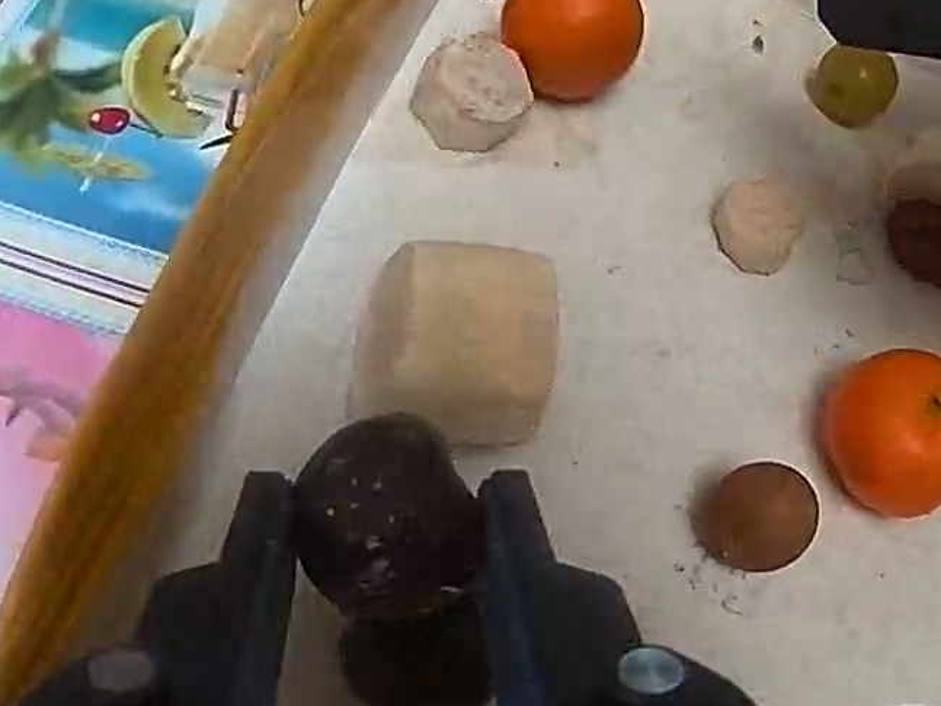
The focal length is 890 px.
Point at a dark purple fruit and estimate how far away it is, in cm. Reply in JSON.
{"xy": [390, 523], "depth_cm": 10.9}
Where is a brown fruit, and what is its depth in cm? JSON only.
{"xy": [754, 523], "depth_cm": 14.9}
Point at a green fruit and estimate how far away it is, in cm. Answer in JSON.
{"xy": [850, 82], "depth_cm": 22.1}
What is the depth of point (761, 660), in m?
0.15
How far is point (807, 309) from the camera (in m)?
0.20
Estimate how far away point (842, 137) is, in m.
0.23
